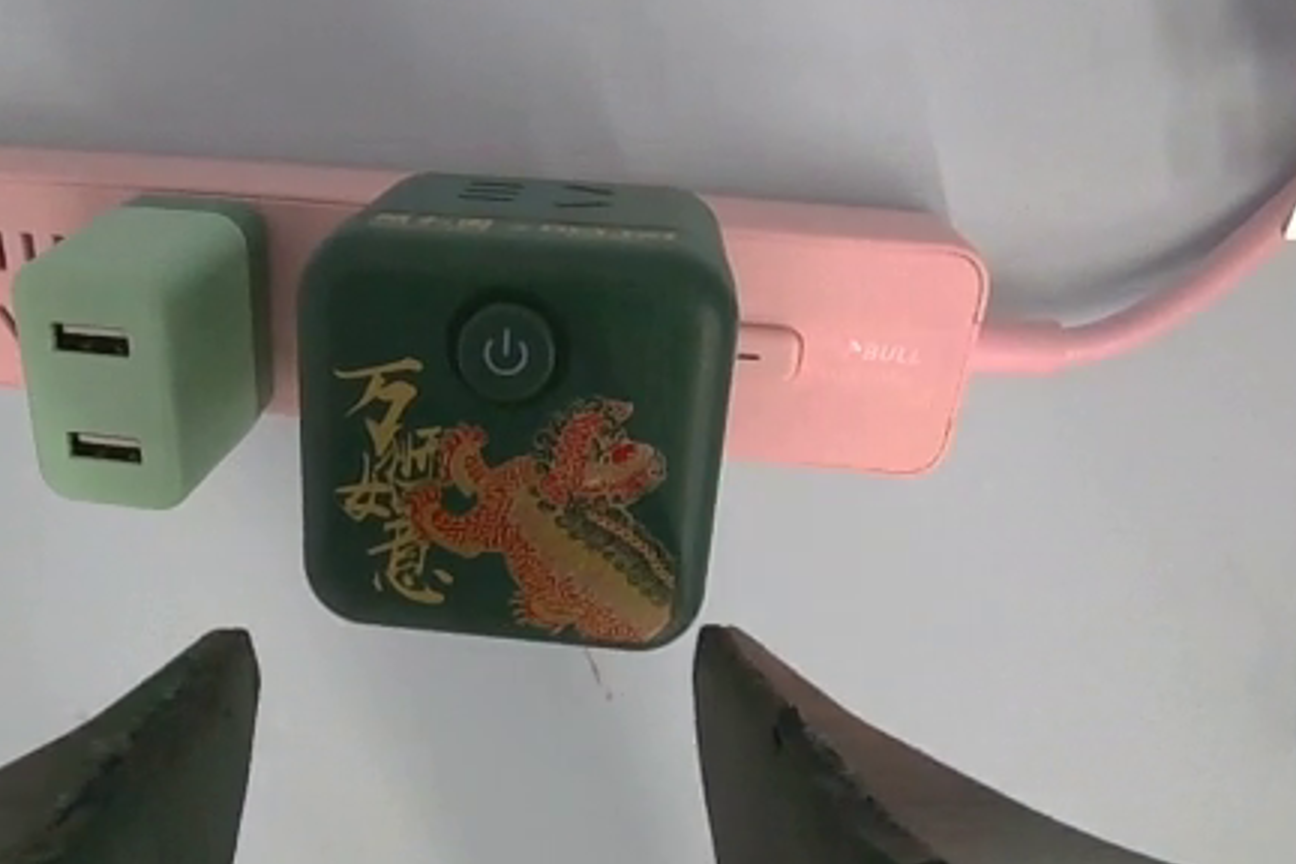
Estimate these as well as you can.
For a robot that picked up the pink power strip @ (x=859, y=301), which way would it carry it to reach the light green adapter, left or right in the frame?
left

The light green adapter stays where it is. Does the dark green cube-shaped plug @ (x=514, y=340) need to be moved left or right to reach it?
left

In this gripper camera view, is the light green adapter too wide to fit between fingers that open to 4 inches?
no

